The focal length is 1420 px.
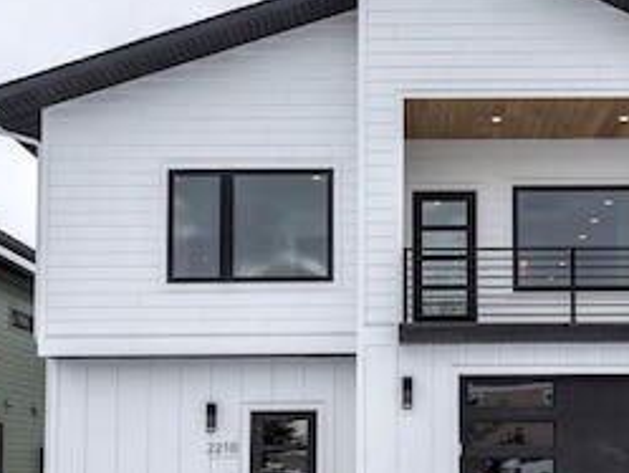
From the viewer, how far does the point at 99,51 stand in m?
15.6

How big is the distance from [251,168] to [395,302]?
2.32 metres

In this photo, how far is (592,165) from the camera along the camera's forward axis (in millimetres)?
16640

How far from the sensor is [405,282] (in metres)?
15.5

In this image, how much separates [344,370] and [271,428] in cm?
105

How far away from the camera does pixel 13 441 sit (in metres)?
24.6

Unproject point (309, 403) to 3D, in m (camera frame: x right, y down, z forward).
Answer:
(-0.05, 1.87, 16.06)

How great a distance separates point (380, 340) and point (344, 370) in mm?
1088

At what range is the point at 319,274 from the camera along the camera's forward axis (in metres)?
16.0

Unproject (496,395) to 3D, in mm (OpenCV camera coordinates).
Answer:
(1963, 1716, 15277)

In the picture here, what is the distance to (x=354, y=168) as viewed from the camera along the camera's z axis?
15882 mm

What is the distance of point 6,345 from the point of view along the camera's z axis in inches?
996

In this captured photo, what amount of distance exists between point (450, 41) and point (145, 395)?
5202 millimetres

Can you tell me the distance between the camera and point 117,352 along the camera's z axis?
1580 centimetres

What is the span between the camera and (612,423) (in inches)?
598

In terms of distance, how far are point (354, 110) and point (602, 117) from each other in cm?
281

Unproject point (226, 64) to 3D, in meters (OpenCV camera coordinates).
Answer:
(-0.99, -1.94, 16.06)
